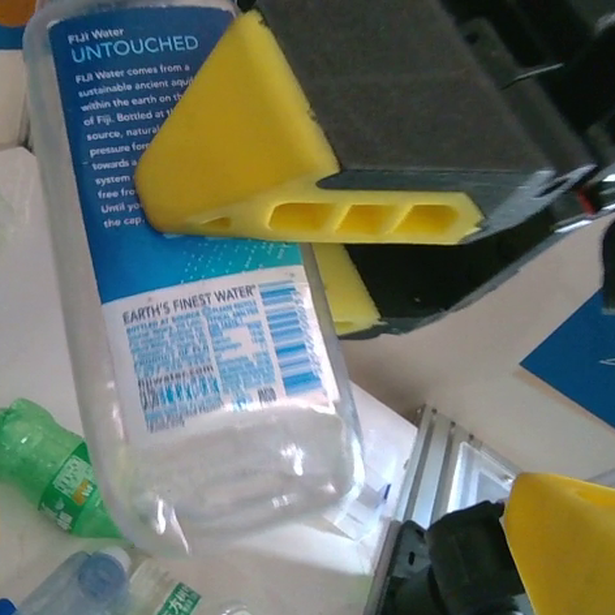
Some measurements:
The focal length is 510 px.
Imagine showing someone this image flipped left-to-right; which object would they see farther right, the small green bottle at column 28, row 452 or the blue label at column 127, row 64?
the small green bottle
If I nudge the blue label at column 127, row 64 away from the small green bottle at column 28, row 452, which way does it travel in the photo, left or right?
right
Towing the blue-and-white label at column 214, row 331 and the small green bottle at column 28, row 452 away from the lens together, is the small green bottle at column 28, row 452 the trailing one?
no
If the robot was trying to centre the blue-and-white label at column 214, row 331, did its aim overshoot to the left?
no
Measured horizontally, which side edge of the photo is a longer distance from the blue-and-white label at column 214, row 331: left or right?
right
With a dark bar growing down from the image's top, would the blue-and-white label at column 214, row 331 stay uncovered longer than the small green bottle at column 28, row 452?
no
